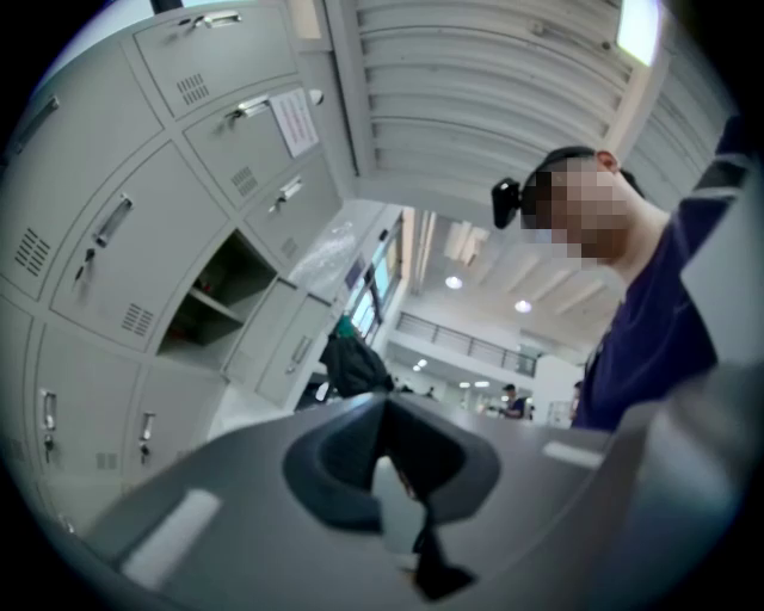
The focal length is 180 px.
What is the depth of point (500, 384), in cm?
523.2
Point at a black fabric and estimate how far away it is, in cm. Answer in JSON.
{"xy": [356, 370], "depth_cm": 23.7}
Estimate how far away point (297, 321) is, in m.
0.598
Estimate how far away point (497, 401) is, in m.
5.337
